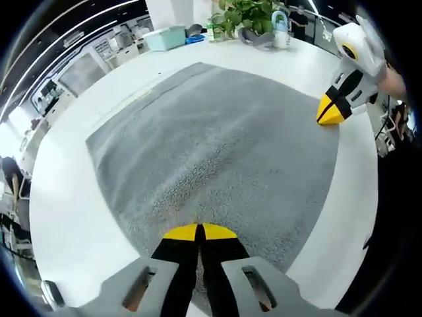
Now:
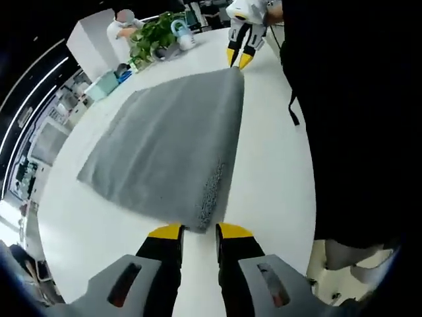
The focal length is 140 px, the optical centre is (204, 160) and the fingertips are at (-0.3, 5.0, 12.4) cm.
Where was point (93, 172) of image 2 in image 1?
[106, 152]
